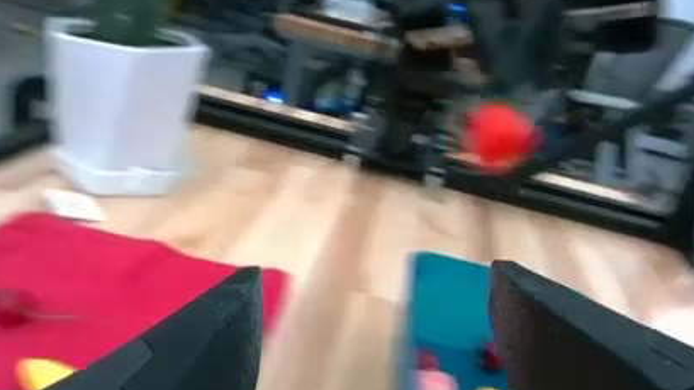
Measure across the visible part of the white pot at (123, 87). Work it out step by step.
Real size ~ 12.3 cm
Edges: (52, 102), (190, 119)
Apparent size = sqrt((190 - 52)**2 + (119 - 102)**2) = 139 px
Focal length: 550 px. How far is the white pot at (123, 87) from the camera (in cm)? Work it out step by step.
Distance = focal length * real size / apparent size = 550 * 12.3 / 139 = 48.7 cm
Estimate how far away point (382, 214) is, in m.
0.61
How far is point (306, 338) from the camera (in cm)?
38.9
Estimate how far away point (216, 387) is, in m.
0.07
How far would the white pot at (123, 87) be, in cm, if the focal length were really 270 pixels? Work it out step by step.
Distance = focal length * real size / apparent size = 270 * 12.3 / 139 = 23.9 cm
